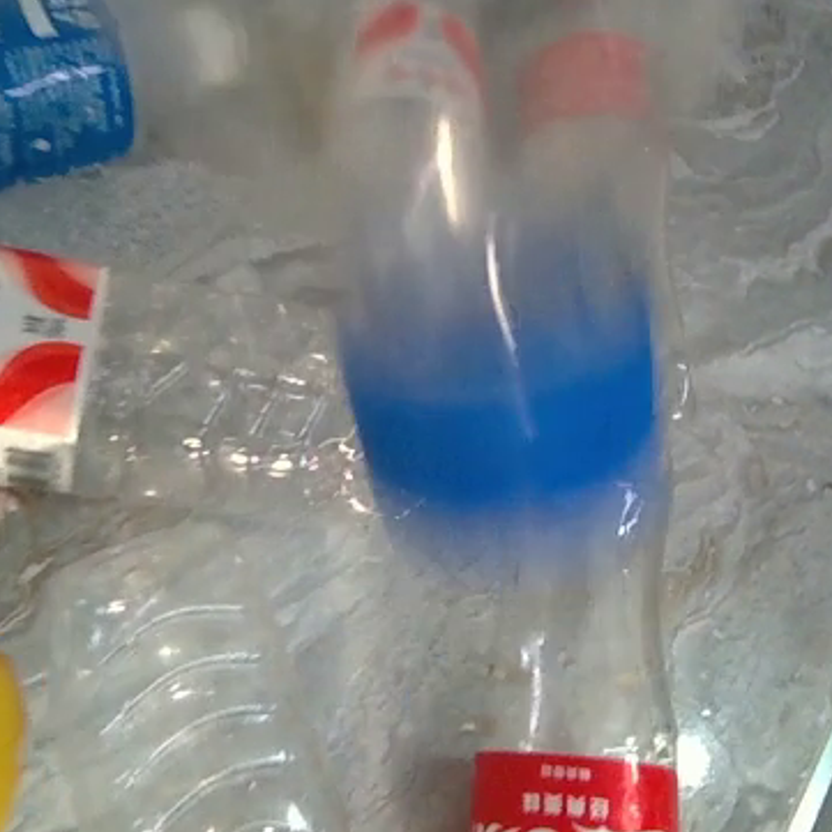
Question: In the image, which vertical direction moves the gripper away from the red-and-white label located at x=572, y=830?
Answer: Up.

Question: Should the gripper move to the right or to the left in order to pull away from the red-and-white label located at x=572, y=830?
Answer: Left.

